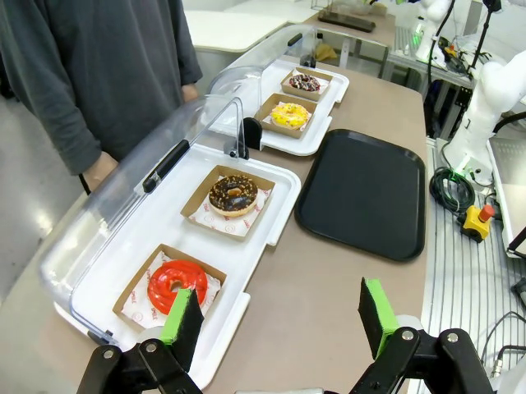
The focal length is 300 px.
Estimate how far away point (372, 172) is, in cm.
65.4
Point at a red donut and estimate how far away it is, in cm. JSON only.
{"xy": [174, 271], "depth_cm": 44.0}
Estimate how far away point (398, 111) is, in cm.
84.8
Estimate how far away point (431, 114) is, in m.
1.80
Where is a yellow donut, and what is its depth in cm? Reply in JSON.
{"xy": [289, 115], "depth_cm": 73.3}
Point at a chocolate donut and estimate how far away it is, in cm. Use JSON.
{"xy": [233, 194], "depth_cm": 55.6}
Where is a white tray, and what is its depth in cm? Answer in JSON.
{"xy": [156, 223], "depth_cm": 53.4}
